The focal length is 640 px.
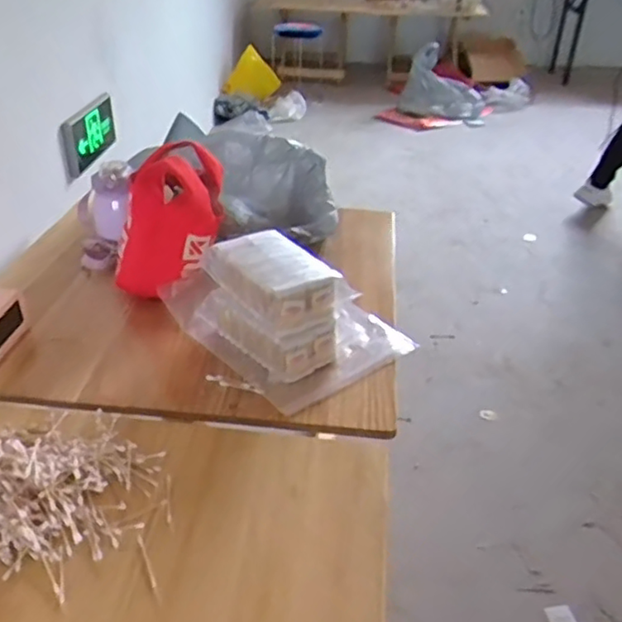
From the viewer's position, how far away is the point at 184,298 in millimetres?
1210

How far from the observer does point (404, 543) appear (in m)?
1.369

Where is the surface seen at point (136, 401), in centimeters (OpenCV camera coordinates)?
(-26.7, 13.9, 98.6)

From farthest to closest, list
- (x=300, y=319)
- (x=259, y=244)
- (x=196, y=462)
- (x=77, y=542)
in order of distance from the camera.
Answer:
(x=259, y=244) > (x=300, y=319) > (x=196, y=462) > (x=77, y=542)

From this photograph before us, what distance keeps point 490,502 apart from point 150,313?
98.2cm

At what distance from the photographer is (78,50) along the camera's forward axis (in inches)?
80.20

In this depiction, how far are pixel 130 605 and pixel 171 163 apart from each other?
0.699m

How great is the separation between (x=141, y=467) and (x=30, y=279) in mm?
565

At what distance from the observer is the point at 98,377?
1.019 meters

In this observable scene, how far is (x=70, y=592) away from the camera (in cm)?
69.8

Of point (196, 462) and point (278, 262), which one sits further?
point (278, 262)

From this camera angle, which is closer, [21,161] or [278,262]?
[278,262]

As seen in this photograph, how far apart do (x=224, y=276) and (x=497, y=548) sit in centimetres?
88.9

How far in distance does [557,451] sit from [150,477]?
138.2 centimetres

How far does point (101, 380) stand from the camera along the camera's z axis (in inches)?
39.89

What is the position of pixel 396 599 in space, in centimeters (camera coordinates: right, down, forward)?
(16.2, 54.6, 121.7)

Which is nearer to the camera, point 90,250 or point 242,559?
point 242,559

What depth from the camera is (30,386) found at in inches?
40.58

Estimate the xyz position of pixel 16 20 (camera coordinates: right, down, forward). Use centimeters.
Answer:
(-79.8, -78.7, 173.8)

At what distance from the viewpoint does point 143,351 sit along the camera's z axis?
1.095 m

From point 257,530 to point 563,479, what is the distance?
1240 millimetres

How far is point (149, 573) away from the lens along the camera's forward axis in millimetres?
728

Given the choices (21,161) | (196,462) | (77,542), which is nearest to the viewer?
(77,542)
